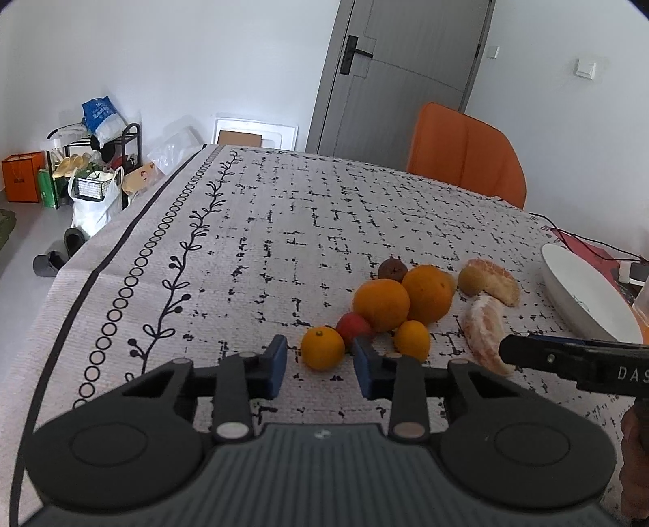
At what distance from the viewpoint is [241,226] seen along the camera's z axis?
0.263 m

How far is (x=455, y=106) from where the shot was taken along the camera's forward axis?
1516 mm

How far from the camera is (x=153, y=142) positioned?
4.851ft

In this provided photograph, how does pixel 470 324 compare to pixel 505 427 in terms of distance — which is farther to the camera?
pixel 470 324

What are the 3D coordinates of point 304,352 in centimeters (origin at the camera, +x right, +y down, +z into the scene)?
(-1.0, 4.5, 16.3)

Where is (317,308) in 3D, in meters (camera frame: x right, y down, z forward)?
(-0.003, 0.026, 0.207)

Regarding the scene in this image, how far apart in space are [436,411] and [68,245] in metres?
1.708

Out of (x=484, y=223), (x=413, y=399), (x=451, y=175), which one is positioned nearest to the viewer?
(x=413, y=399)

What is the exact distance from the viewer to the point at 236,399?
0.072m

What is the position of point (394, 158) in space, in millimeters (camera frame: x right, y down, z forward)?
(438, -685, 1717)

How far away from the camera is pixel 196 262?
21.4 centimetres

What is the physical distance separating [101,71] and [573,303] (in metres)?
2.170

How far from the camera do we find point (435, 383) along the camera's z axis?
8.9 cm

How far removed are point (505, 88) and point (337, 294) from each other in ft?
5.428

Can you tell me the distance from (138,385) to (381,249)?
0.239m

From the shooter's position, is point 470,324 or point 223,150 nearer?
point 470,324

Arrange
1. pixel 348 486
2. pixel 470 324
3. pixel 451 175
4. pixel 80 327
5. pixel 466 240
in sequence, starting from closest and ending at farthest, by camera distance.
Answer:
pixel 348 486
pixel 80 327
pixel 470 324
pixel 466 240
pixel 451 175

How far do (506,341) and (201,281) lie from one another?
0.209 metres

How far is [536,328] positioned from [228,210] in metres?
0.334

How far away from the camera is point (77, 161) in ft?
4.163

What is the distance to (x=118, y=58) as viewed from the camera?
1.100 meters

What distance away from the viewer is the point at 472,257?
0.318m

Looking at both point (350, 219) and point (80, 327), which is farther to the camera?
point (350, 219)
